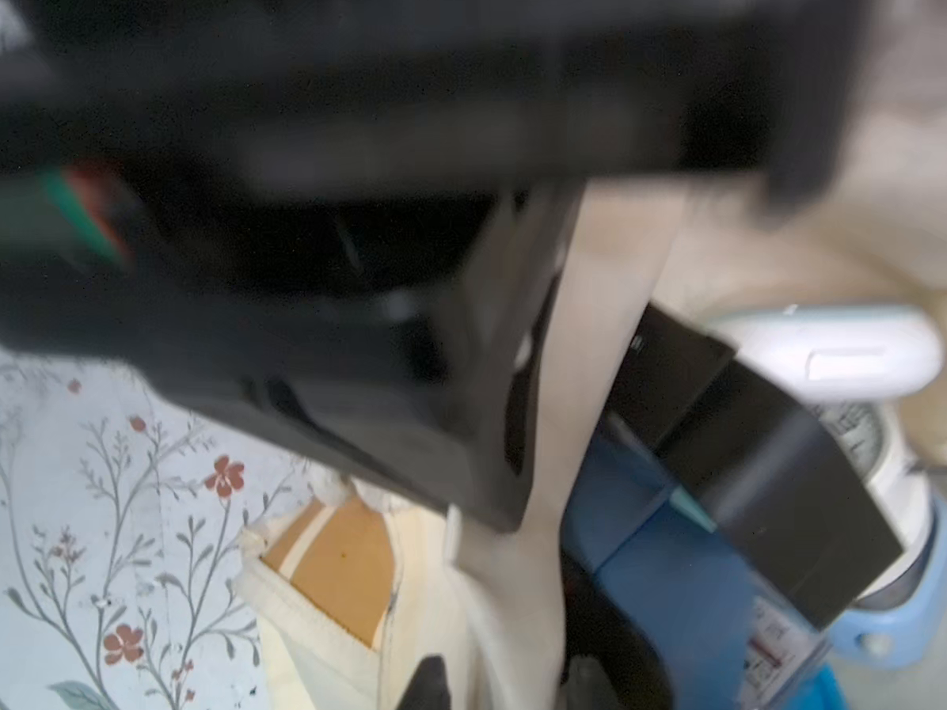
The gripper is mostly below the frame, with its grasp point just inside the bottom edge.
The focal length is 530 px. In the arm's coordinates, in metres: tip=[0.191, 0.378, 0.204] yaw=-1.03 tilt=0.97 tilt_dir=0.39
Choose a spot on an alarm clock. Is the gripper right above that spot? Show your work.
Alarm clock: at (895, 483)
Spot straight below the gripper: (426, 694)
Gap right in the picture ≈ 0.192 m
Gap up in the picture ≈ 0.078 m
Picture right, in the arm's axes = (cos(yaw), sin(yaw)) = (cos(-1.03), sin(-1.03)) = (0.515, -0.857)
Picture up, in the arm's axes = (-sin(yaw), cos(yaw)) = (0.857, 0.515)
Move = gap right · picture right + gap up · picture up = 0.192 · (0.515, -0.857) + 0.078 · (0.857, 0.515) = (0.166, -0.124) m
New position = tip + move = (0.191, 0.378) + (0.166, -0.124) = (0.357, 0.254) m
Length of the move = √(0.166² + (-0.124)²) = 0.207 m
Lined up (within 0.02 m)? 0.207 ≥ 0.02, so no
